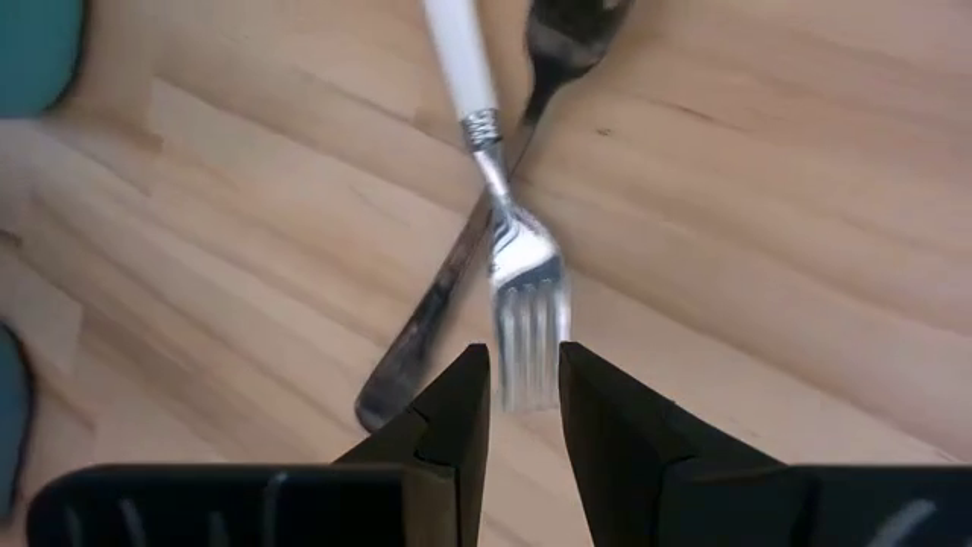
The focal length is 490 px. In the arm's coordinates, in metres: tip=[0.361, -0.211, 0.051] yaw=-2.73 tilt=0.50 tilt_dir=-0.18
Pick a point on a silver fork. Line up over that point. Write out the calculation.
Silver fork: pixel (527, 274)
Where the gripper would land: (580, 322)
Offset right in the image ≈ -0.013 m
Offset up in the image ≈ 0.015 m
Image right, in the arm's axes = (cos(yaw), sin(yaw)) = (cos(-2.73), sin(-2.73)) = (-0.916, -0.400)
Image up, in the arm's axes = (-sin(yaw), cos(yaw)) = (0.400, -0.916)
Move = offset right * image right + offset up * image up = -0.013 * (-0.916, -0.400) + 0.015 * (0.400, -0.916) = (0.018, -0.009) m
Goal = tip + move = (0.361, -0.211) + (0.018, -0.009) = (0.379, -0.220) m
Length of the move = sqrt(0.018^2 + (-0.009)^2) = 0.02012 m
Lined up already (within 0.02 m)? 0.02012 >= 0.02, so no
